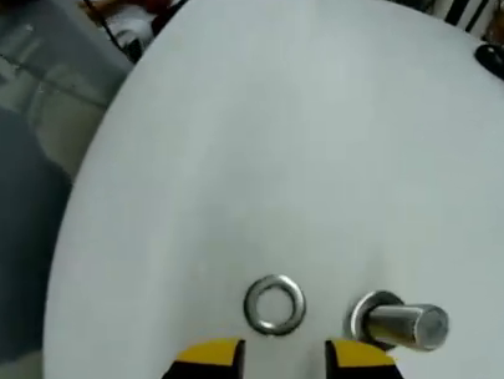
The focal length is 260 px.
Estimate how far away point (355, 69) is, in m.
0.21
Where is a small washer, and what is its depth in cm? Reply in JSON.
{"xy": [273, 282], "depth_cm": 15.0}
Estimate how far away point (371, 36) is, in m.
0.23
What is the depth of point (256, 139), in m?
0.18
